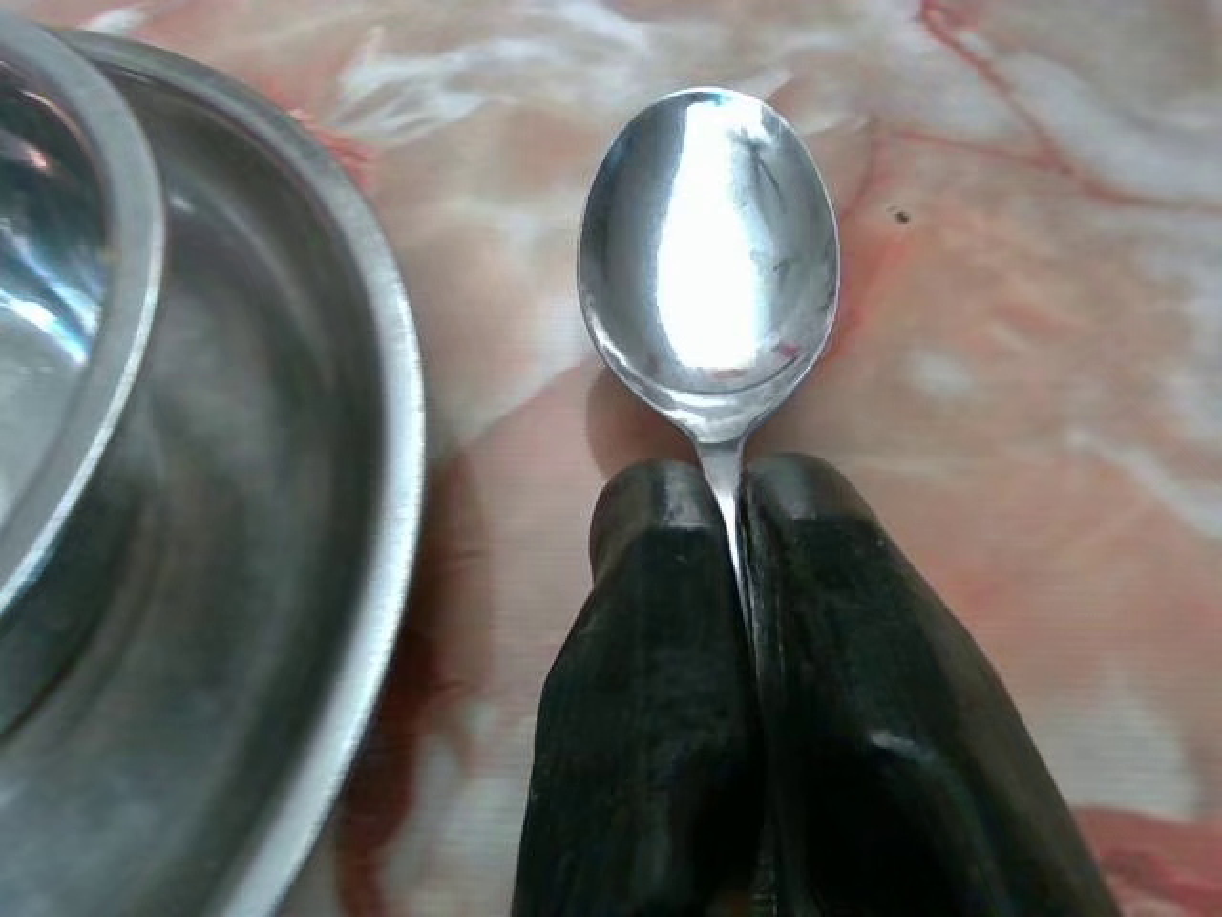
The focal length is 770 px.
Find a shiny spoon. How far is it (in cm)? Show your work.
Pixel: (711, 268)
Endpoints: (583, 306), (807, 372)
Size in pixels = √((807 - 583)² + (372 - 306)²) = 234 px
Actual size ≈ 3.4 cm
Depth = focal length × actual size / size in pixels = 770 × 3.4 / 234 = 11.2 cm
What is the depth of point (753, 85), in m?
0.17
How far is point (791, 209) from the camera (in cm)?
11.0
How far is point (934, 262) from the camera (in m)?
0.14
